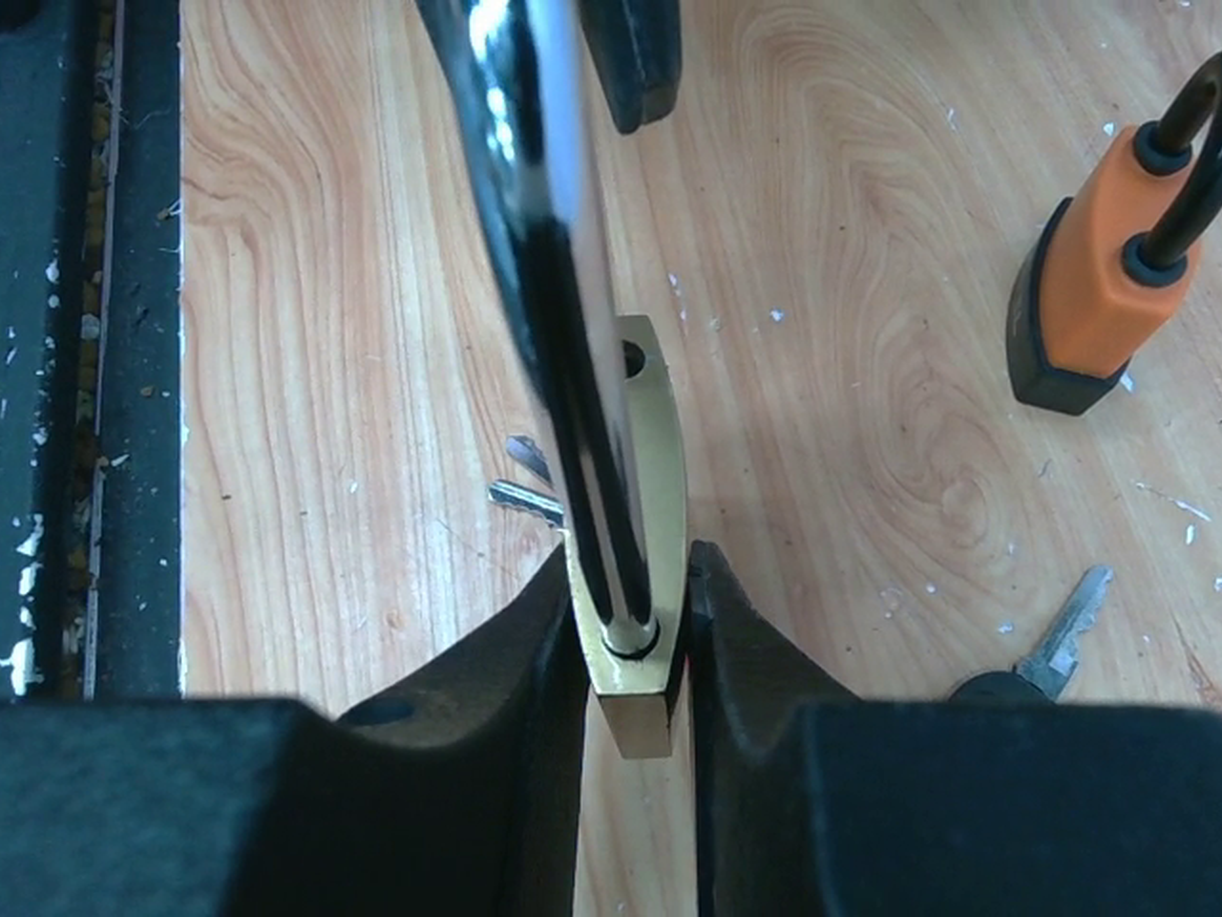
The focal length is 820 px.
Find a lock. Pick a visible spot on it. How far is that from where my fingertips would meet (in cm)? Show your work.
Where the fingertips would meet: pixel (644, 562), depth ≈ 14.9 cm
Lock: pixel (1110, 268), depth ≈ 14.8 cm
Ahead = object depth - fingertip depth = 14.8 - 14.9 = -0.1 cm
Right of the fingertips ≈ 8.4 cm
Down from the fingertips ≈ -5.3 cm
Distance = sqrt(ahead^2 + right^2 + down^2) = sqrt((-0.1)^2 + 8.4^2 + (-5.3)^2) = 9.9 cm
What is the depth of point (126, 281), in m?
0.22
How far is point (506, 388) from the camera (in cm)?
18.7
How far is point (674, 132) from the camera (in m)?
0.21
